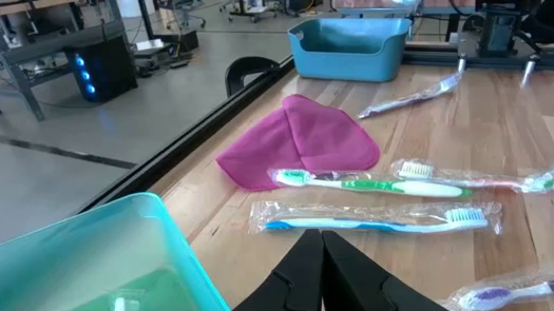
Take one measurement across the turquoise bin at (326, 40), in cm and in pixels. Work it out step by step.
Actual size ≈ 18.9 cm
Edge pixels: (292, 50), (403, 50)
Size in pixels = 403 - 292 = 111 px
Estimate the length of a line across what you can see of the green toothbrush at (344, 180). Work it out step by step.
Actual size ≈ 19.4 cm
Edge pixels: (272, 175), (472, 191)
Size in pixels = √((472 - 272)² + (191 - 175)²) = 201 px
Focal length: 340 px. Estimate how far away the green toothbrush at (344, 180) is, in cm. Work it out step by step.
Distance from the camera = focal length · actual size / size in pixels = 340 · 19.4 / 201 = 32.8 cm
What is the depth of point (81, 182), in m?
2.170
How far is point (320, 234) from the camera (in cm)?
10.3
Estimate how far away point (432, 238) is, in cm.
28.0
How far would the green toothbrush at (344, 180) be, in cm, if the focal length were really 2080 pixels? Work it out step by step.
Distance from the camera = focal length · actual size / size in pixels = 2080 · 19.4 / 201 = 200.8 cm
